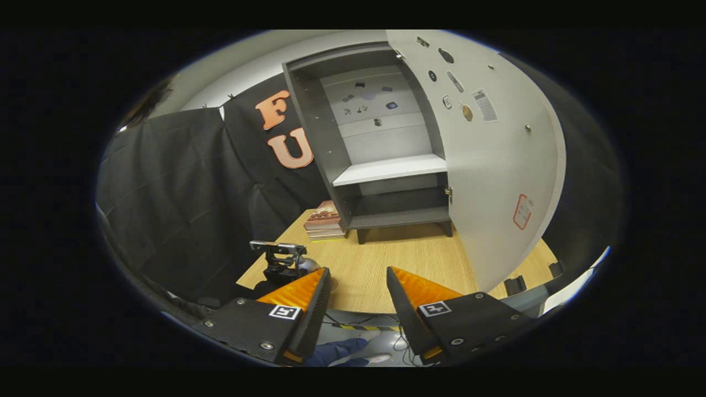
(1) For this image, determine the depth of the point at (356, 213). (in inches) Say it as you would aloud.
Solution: Twenty-eight inches.
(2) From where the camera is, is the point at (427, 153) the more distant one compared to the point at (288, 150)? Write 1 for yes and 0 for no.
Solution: 0
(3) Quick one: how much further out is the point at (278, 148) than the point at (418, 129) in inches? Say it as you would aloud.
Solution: Twelve inches.
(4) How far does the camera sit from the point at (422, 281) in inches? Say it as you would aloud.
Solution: Four inches.
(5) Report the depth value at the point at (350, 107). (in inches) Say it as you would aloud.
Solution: Twenty-five inches.
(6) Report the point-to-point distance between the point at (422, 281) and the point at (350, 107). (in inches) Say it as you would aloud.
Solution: Thirty-two inches.
